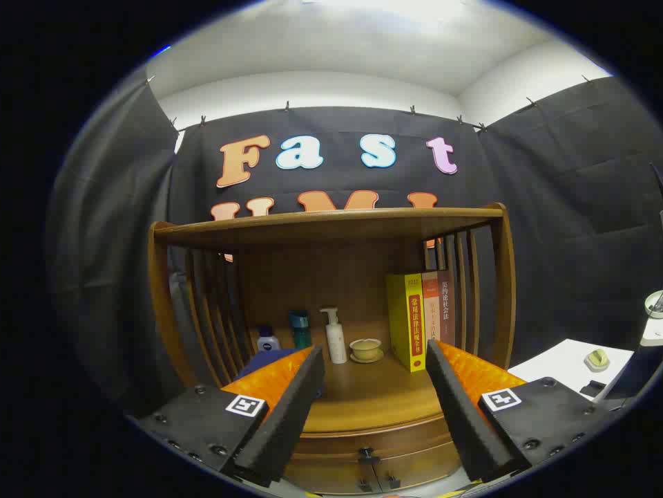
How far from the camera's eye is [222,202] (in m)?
1.139

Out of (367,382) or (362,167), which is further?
(362,167)

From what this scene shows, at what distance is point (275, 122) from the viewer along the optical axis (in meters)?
1.252

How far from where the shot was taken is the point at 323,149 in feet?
4.064

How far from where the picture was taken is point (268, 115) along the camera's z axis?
1264mm

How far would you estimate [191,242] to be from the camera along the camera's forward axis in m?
0.389

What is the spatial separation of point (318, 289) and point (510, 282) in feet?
1.698

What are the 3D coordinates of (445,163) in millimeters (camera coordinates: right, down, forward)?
(782, -721, 1370)

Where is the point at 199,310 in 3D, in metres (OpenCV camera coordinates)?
(-0.292, 0.142, 0.412)

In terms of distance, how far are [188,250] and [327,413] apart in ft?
1.582

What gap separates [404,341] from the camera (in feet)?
1.677

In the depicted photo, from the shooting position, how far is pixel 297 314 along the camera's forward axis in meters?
0.614

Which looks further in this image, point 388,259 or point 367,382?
point 388,259

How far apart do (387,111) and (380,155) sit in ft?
1.867

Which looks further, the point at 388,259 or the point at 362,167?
the point at 362,167

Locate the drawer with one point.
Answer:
(366, 453)

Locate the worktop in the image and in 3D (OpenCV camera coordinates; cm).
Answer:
[366,398], at (5.9, 37.3, 39.0)

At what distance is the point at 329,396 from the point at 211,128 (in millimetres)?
1784

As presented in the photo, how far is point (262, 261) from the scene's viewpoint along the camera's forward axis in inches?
27.01

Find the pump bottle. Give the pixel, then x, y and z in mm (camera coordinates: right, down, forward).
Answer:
[335, 335], at (5, 284, 607)
